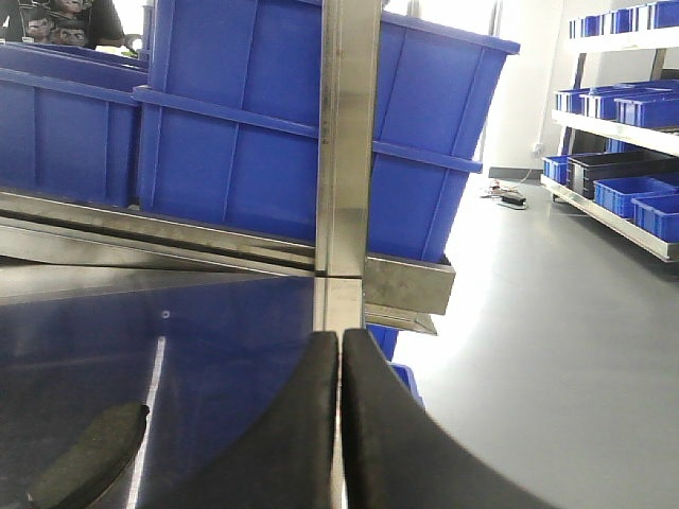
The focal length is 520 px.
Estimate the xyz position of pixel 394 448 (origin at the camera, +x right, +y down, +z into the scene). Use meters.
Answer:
(0.008, 0.029, 0.072)

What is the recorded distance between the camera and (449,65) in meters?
0.669

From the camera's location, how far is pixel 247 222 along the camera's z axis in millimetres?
742

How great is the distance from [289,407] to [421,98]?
2.111 feet

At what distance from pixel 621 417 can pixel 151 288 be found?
1811mm

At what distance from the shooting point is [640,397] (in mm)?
1944

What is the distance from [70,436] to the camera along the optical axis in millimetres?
360

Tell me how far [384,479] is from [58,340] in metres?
0.494

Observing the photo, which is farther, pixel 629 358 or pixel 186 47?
pixel 629 358

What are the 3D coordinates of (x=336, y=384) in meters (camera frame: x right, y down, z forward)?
(0.000, 0.029, 0.102)

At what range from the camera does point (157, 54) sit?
670 mm

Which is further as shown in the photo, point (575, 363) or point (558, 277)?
point (558, 277)

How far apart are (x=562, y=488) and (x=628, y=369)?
0.814 m

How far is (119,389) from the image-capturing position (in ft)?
1.357

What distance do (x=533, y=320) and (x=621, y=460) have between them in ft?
3.004

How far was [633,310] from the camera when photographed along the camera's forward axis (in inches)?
103.51

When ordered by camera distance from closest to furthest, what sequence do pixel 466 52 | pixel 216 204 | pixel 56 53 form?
pixel 466 52
pixel 216 204
pixel 56 53

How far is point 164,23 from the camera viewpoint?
66.2cm

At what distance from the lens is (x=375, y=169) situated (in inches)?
27.93

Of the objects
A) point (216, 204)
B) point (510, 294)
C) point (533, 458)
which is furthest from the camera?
point (510, 294)

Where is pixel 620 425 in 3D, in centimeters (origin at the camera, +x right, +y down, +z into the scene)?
(95.6, 64.0, 179.2)

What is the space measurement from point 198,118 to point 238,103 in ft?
0.183

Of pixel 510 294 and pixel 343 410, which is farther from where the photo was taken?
pixel 510 294
